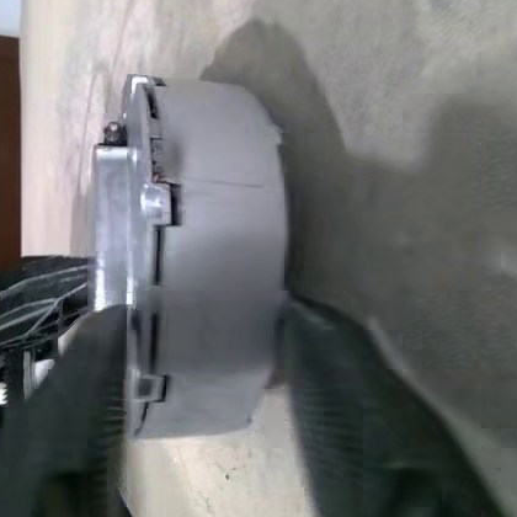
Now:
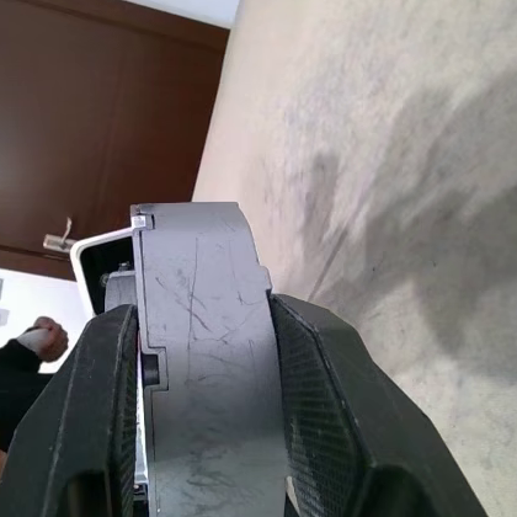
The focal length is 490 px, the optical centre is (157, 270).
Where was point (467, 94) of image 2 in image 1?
[125, 78]
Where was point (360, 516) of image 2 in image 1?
on the gripper
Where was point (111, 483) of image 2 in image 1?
on the gripper
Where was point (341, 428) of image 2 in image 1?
on the gripper
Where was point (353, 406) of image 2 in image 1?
on the gripper
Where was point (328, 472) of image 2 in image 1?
on the gripper
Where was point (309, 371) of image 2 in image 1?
on the gripper
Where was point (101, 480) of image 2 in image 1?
on the gripper
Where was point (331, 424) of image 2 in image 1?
on the gripper
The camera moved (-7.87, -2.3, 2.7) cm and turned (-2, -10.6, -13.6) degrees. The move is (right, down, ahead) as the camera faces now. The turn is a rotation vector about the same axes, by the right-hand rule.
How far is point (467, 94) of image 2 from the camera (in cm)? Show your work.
In image 1: (125, 78)
Lens distortion: small
Without the rotation = (125, 78) rotated by (2, 10.6, 13.6) degrees = (265, 64)
Shift in x = 265 − 467 = -202 px
Pixels from centre = 265 − 157 = 108 px
Depth = (focal length × move right − pixels from centre × move ahead) / shift = (490 × (-7.87) − 108 × 2.7) / (-202) = (-3856.3 − 291.6) / (-202) = -4147.9 / (-202) = 20.5 cm
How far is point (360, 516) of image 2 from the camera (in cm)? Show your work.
In image 1: it moves with the camera, so can't triangulate
Estimated depth ≈ 6.3 cm
